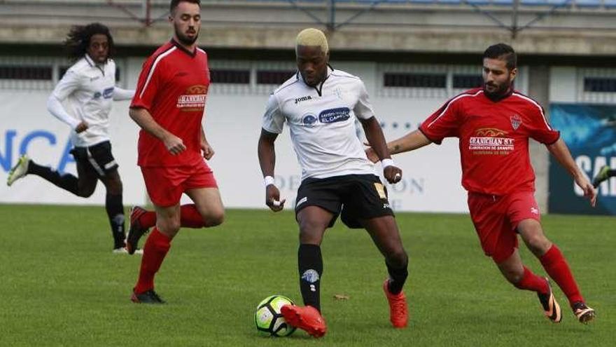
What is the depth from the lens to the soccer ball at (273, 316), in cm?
1640.6
